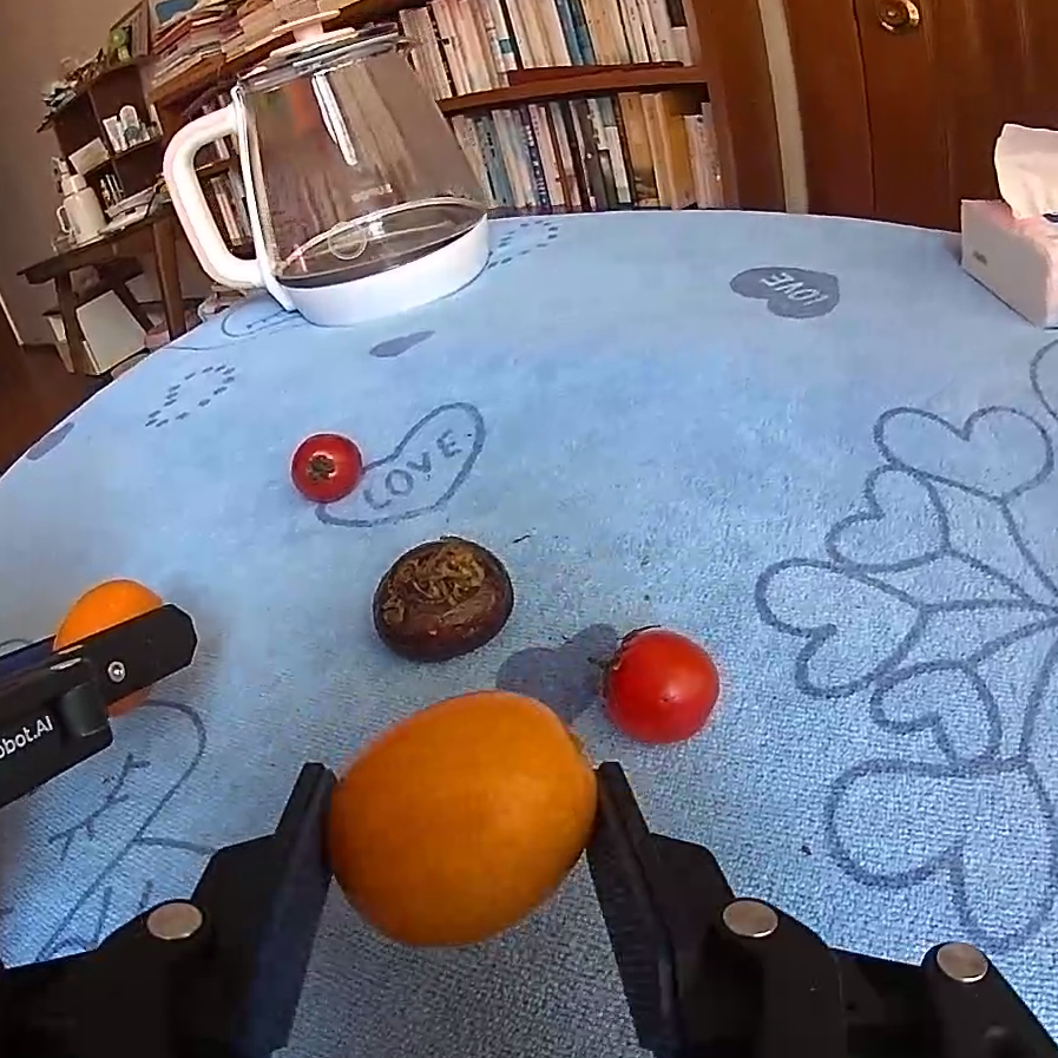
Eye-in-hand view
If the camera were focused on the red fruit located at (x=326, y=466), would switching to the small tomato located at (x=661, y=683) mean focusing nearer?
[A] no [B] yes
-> [B] yes
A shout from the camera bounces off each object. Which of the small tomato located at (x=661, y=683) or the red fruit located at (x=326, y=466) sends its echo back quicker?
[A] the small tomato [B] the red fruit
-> [A] the small tomato
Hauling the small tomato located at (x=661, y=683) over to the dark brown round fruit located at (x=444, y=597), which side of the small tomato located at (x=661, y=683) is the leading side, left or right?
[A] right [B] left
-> [B] left
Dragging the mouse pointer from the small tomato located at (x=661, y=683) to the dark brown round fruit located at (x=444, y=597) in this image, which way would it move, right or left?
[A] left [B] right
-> [A] left
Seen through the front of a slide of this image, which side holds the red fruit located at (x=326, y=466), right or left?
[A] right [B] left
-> [B] left
